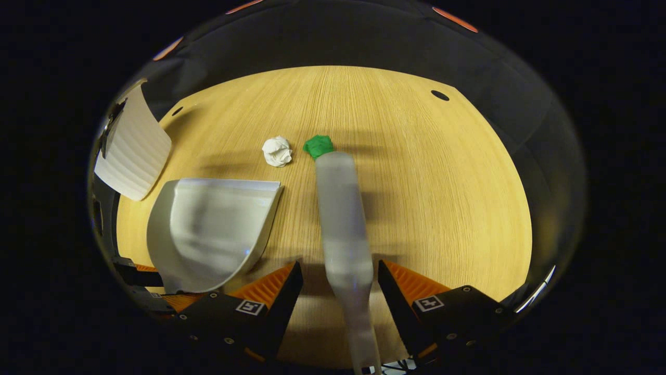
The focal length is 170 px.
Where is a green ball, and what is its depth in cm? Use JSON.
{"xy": [318, 146], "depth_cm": 19.1}
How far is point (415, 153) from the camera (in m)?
0.206
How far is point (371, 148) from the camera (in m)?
0.209
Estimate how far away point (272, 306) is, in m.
0.075
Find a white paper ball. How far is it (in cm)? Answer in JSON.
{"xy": [277, 151], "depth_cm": 18.2}
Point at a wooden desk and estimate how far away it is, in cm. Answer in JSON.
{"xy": [442, 182], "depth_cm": 18.9}
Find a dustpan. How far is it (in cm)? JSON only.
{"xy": [208, 229], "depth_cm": 15.9}
